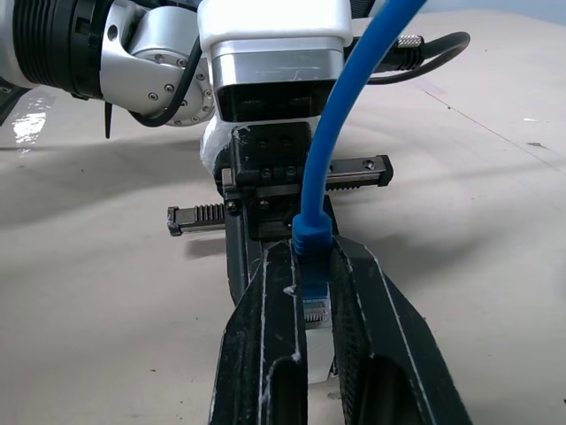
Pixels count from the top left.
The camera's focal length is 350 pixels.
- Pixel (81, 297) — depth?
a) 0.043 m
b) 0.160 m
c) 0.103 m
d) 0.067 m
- b) 0.160 m
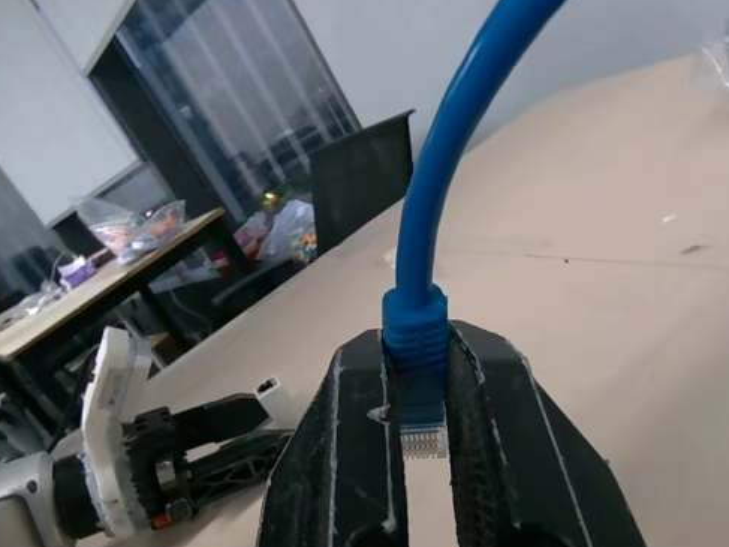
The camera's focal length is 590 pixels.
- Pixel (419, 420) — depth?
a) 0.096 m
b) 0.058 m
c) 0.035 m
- a) 0.096 m
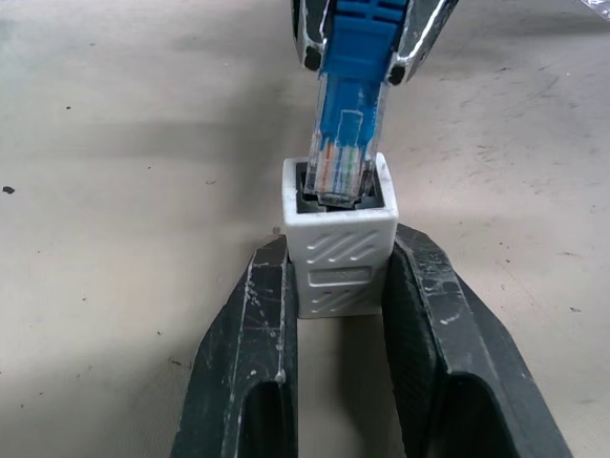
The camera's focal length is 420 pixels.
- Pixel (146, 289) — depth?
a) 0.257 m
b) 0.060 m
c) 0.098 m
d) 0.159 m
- c) 0.098 m
